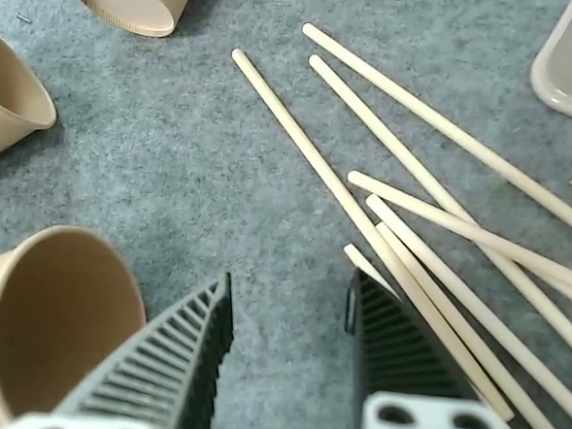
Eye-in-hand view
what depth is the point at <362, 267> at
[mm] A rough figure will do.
181mm.
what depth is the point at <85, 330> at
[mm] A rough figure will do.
174mm.
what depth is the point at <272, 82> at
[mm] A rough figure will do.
220mm.
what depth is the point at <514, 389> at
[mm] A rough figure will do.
158mm.
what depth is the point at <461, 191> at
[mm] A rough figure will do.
187mm.
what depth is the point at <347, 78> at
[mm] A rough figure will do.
213mm.
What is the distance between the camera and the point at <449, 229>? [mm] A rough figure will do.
178mm.
